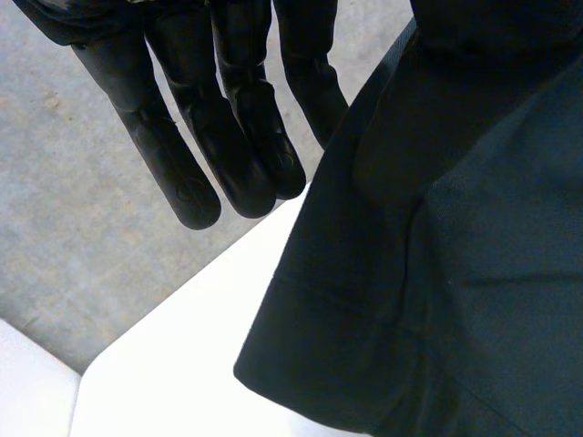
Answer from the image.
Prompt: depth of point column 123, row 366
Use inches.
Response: Maybe 25.1 inches.

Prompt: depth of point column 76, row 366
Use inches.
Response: Maybe 28.0 inches.

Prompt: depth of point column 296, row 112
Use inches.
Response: Maybe 30.6 inches.

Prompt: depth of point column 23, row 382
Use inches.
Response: Maybe 23.2 inches.

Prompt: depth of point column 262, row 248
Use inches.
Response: Maybe 27.7 inches.

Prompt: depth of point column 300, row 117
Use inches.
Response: Maybe 30.9 inches.

